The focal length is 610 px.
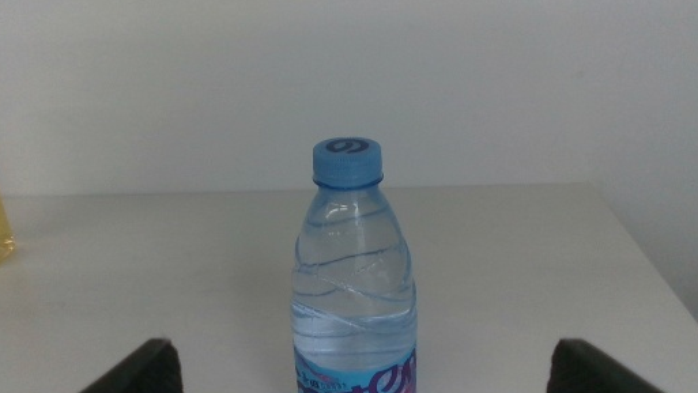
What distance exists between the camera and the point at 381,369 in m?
0.287

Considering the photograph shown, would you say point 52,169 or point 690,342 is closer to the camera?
point 690,342

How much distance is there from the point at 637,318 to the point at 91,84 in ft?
1.716

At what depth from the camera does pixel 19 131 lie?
0.633 metres

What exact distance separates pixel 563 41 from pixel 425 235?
22.2cm

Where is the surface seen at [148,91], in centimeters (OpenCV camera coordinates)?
(-19.8, -10.3, 60.8)

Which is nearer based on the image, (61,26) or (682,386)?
(682,386)

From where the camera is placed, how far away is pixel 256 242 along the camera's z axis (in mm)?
544

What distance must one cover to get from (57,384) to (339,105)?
1.162 feet

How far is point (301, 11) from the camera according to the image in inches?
22.49

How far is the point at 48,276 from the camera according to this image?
0.503 meters

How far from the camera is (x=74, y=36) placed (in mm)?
587

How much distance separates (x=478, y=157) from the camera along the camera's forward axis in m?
0.628

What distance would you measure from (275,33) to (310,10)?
4.0cm

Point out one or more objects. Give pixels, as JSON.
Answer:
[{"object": "water bottle", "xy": [359, 297]}]

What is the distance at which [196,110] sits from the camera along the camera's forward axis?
616 mm

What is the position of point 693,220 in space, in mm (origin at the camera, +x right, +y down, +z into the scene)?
(354, 26, 647)
